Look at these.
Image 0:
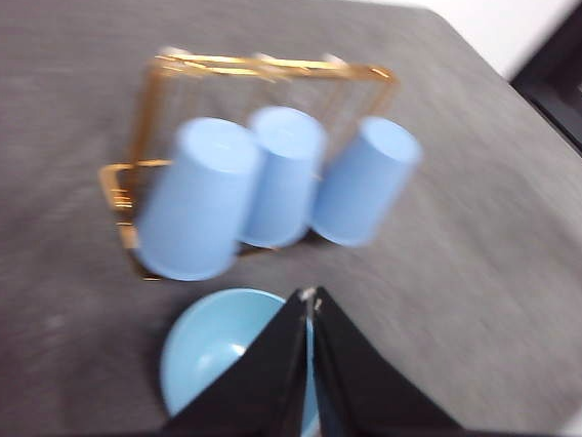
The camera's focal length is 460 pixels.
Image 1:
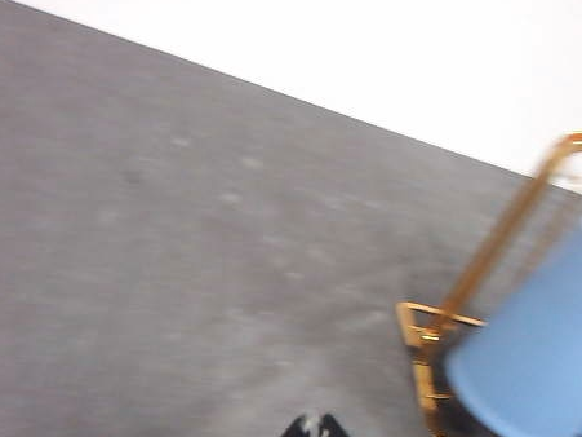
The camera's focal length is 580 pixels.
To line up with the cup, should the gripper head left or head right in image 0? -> left
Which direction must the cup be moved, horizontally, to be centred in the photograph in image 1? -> left
